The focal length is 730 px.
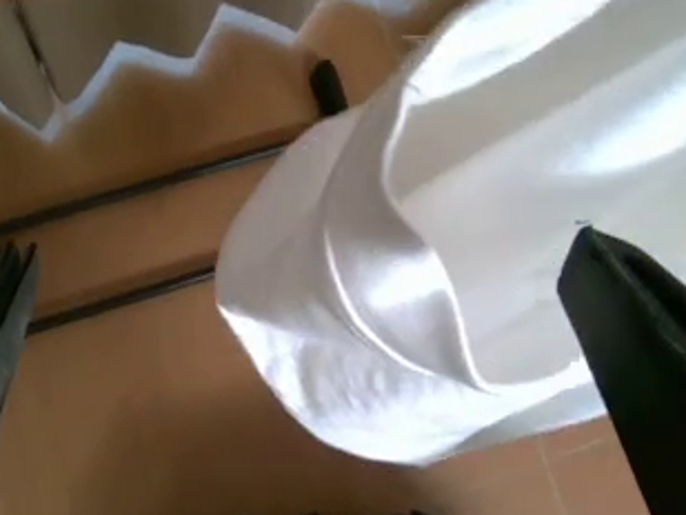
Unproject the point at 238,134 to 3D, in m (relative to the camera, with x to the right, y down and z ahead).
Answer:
(-0.173, -0.201, 1.178)

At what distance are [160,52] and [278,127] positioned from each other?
223 mm

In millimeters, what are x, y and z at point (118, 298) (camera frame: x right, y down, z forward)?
(-341, 61, 1062)

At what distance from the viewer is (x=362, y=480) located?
1.08 m

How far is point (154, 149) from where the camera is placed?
1143 mm

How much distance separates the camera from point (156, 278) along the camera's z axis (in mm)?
1092

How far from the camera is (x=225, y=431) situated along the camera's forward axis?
41.45 inches

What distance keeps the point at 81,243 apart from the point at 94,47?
29.3cm

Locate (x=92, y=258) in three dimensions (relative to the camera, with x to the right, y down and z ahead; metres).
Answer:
(-0.389, 0.001, 1.081)

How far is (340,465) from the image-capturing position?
3.535 ft

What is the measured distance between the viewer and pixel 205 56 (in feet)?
3.94

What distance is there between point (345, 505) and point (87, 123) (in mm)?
719

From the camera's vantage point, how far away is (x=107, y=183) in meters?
1.11

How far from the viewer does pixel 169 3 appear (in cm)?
103.2

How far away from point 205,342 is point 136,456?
19.6 centimetres

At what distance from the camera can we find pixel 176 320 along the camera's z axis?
1081mm

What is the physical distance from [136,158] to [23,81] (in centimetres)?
21.5
